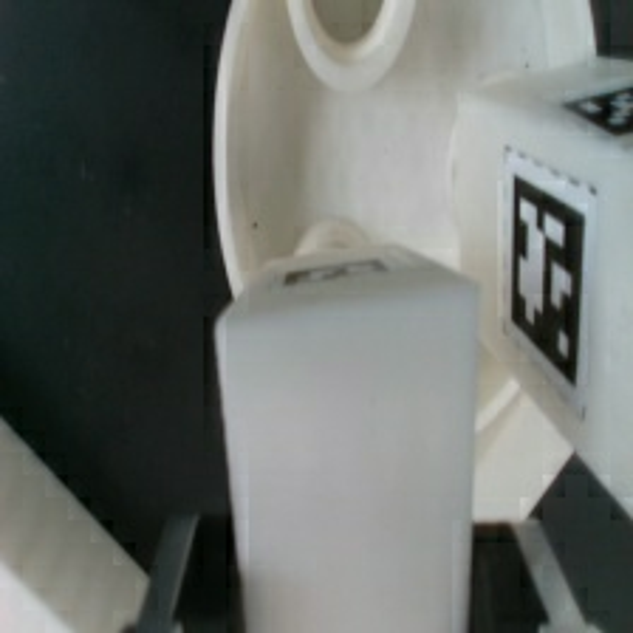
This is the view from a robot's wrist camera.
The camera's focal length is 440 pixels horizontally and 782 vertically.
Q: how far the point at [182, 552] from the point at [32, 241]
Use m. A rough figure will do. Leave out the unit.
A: 0.12
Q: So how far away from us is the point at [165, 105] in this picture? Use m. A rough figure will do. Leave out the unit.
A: 0.15
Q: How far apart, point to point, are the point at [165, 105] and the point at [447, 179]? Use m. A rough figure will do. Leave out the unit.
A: 0.09
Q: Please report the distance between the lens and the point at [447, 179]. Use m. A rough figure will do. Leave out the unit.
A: 0.14
